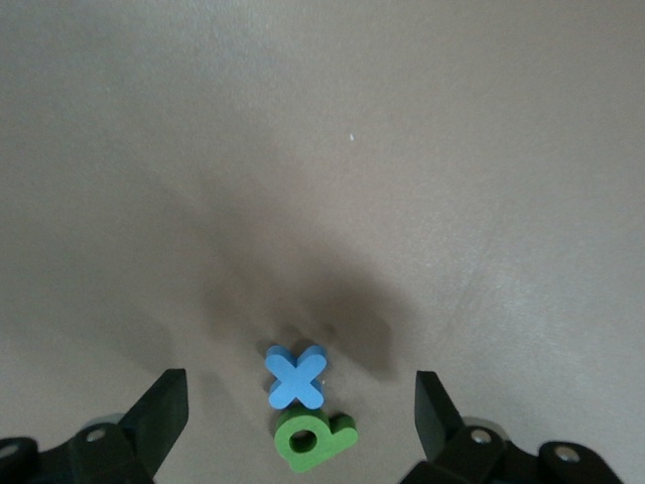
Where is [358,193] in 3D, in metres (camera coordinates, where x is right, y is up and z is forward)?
(0.012, 0.020, 0.149)

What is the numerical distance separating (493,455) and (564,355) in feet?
0.285

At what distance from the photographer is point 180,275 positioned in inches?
6.03

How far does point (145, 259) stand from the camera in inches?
5.98

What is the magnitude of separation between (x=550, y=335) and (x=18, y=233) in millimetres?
216

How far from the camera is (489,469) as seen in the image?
9.2cm

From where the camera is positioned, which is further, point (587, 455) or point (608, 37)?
point (608, 37)

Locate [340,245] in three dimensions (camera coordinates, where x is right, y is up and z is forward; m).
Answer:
(0.006, 0.000, 0.152)

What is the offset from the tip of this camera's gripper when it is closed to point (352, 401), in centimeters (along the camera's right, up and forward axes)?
(2.2, -0.3, 0.0)

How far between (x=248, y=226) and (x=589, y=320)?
0.471 feet

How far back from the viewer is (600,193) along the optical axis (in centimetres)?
15.0

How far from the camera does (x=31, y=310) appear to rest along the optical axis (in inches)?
6.08

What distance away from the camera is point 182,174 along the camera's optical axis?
146 millimetres

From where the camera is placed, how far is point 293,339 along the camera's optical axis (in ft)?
0.521

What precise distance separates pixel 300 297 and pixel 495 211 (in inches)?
3.27

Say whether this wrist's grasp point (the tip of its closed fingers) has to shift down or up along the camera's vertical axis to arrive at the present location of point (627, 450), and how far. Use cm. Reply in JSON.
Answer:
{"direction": "down", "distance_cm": 2.7}

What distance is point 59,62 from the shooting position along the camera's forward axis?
0.139 metres

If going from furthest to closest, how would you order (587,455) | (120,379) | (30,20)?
(120,379) → (30,20) → (587,455)

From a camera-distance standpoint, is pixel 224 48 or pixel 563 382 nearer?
pixel 224 48

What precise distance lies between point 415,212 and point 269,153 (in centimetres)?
6.0

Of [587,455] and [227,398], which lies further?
[227,398]

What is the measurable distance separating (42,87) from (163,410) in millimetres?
123

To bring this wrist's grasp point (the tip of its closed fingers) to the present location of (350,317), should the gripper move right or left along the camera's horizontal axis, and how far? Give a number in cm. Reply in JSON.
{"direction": "right", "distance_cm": 2.0}

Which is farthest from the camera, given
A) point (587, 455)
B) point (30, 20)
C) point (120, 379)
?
point (120, 379)

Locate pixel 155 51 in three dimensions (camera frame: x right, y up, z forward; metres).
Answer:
(-0.061, 0.070, 0.139)

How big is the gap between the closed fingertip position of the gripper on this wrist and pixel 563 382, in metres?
0.111

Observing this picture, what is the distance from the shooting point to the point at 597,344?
0.161 meters
